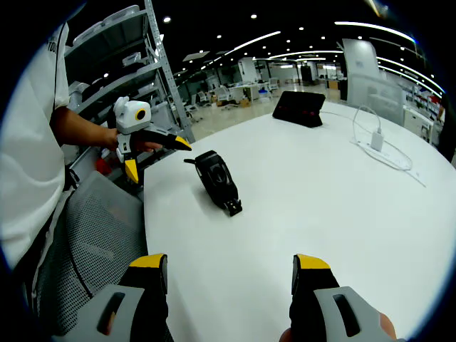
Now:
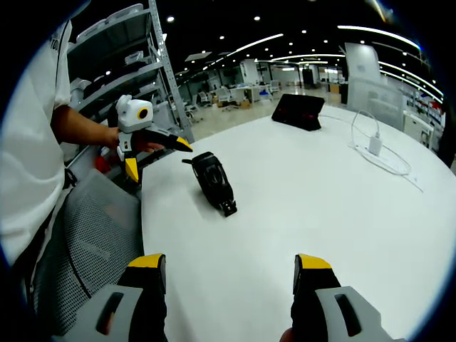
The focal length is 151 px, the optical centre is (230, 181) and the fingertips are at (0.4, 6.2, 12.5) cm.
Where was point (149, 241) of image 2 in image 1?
[151, 241]
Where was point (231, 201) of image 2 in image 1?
[236, 200]
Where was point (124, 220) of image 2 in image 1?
[126, 221]
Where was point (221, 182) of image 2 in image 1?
[226, 181]
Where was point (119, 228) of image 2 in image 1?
[121, 229]
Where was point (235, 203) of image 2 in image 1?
[240, 202]
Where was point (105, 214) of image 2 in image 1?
[107, 216]
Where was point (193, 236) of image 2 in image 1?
[197, 237]
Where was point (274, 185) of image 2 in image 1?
[278, 183]
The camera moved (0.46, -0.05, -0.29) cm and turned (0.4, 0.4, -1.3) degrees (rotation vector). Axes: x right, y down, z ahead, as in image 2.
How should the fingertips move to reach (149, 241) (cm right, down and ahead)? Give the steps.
In image 1: (151, 241)
Lens distortion: too large to triangulate
Estimated depth ≈ 22.6 cm
Right of the camera ≈ -14.4 cm
Down from the camera ≈ 10.7 cm
Offset = (right, down, depth) - fingertips = (-14.4, 10.7, 22.6) - (0.4, 6.2, 12.5) = (-14.8, 4.5, 10.1) cm
Between the fingers? no
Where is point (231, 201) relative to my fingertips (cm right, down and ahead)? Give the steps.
In image 1: (236, 200)
Lens distortion: small
Corrected for the turn = (236, 200) rotated by (-0.4, -0.4, 1.3) degrees = (235, 201)
Shift in x = 235 - 231 = 4 px, too small to triangulate
Estimated depth ≈ 25.2 cm
Right of the camera = (x - centre x) × depth / focal length = (231 - 230) × 25.2 / 151 = 0.2 cm
Down from the camera = (y - centre y) × depth / focal length = (201 - 181) × 25.2 / 151 = 3.3 cm
Offset = (right, down, depth) - fingertips = (0.2, 3.3, 25.2) - (0.4, 6.2, 12.5) = (-0.2, -2.9, 12.7) cm
Between the fingers? no
